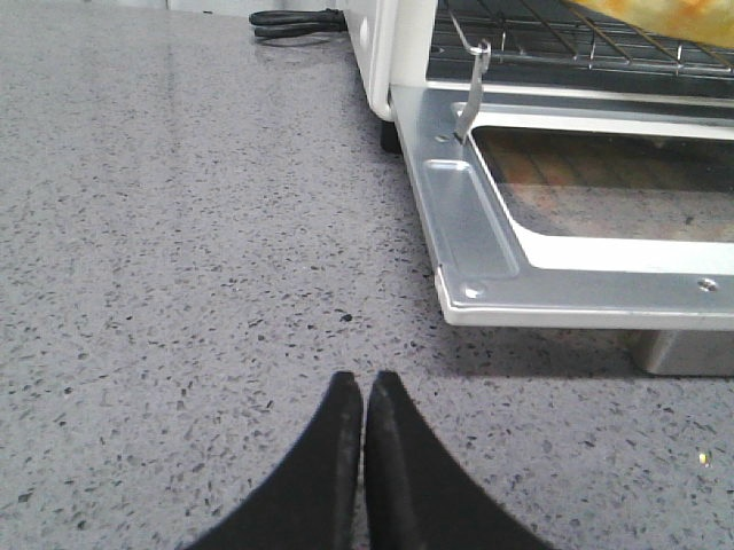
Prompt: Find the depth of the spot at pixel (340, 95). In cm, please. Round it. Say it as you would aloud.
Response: Thirty-nine centimetres.

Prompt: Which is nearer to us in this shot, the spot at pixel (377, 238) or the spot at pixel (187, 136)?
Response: The spot at pixel (377, 238).

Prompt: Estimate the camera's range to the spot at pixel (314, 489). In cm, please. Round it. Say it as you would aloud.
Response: Seven centimetres.

